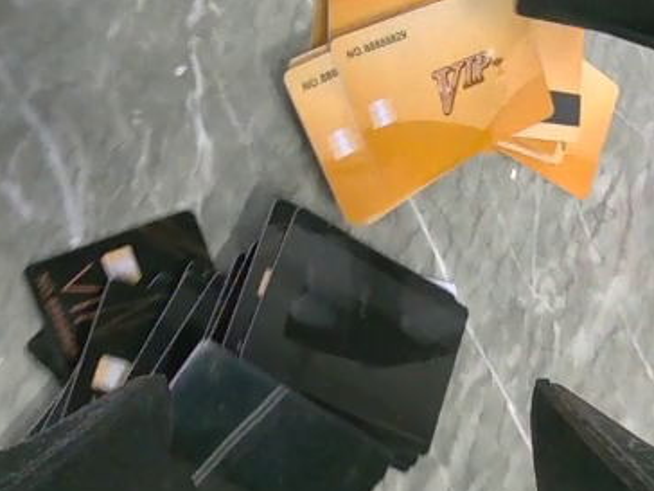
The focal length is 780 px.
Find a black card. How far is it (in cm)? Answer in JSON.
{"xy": [157, 247], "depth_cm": 23.6}
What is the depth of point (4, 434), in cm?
22.0
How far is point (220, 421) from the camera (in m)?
0.24
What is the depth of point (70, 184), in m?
0.22
